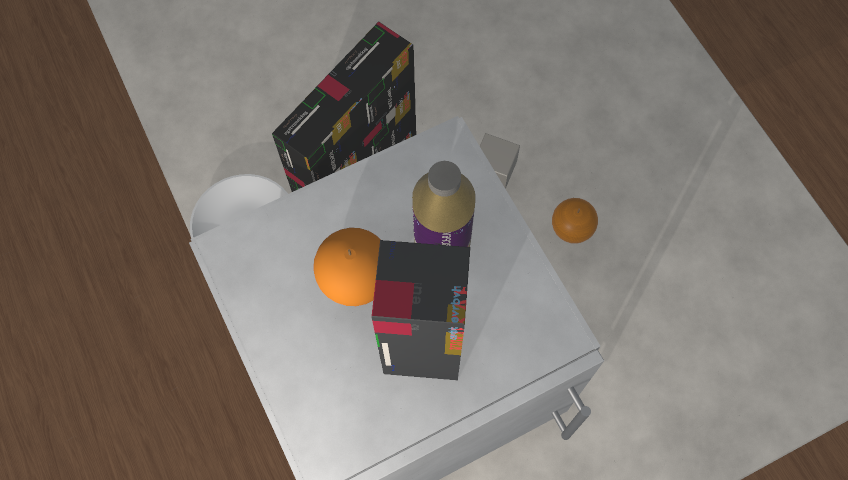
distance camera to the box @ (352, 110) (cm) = 99.7
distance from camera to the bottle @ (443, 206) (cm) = 83.6
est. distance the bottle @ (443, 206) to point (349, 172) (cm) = 19.1
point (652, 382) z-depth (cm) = 118.1
